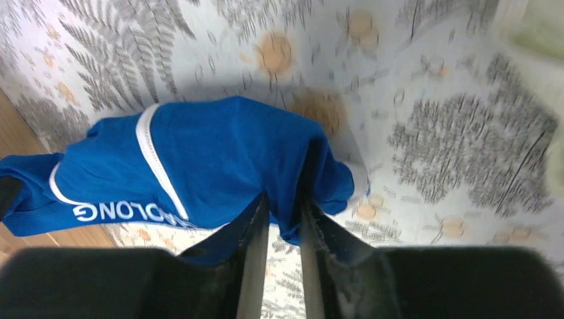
1. Estimate depth: the point at <231, 15>. Give it in cm.
Roughly 14.7 centimeters from the viewpoint.
2. Give me the range from the camera to the point at <289, 74>. Give it in cm.
Roughly 15.1 centimeters from the viewpoint.
3. Not the pixel distance, the real one: how far is the point at <483, 175> from the point at <366, 159>? Give it in cm.
The distance is about 5.5 centimeters.
